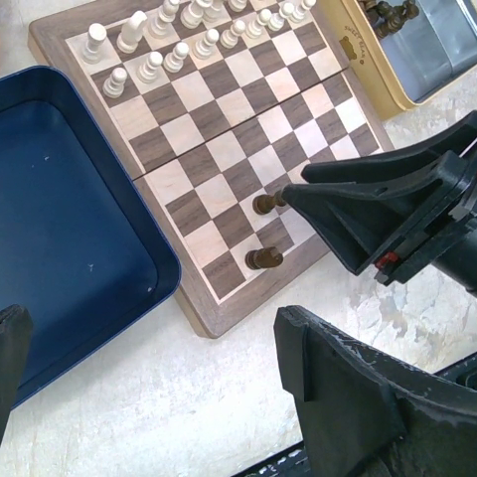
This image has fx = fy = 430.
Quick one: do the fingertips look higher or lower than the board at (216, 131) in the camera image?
lower
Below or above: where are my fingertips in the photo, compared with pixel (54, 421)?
above
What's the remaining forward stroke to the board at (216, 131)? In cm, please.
23.9
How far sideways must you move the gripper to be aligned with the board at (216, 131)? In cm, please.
right: 3.9
